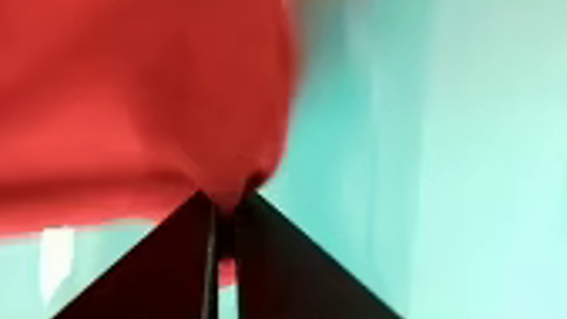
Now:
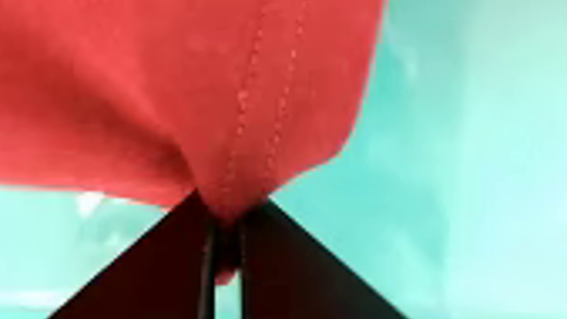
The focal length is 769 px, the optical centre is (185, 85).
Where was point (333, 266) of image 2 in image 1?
on the gripper
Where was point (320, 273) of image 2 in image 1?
on the gripper
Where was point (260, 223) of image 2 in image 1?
on the gripper
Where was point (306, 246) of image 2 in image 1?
on the gripper
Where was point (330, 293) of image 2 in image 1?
on the gripper
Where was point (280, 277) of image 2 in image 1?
on the gripper
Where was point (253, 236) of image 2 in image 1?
on the gripper
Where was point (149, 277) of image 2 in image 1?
on the gripper
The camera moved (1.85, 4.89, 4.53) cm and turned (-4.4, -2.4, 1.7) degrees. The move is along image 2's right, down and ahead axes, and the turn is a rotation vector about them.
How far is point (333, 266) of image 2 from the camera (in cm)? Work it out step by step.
Match in image 1: it moves with the camera, so can't triangulate
Depth by eye ≈ 12.2 cm
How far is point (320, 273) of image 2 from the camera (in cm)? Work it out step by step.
Match in image 1: it moves with the camera, so can't triangulate
Depth by eye ≈ 11.9 cm
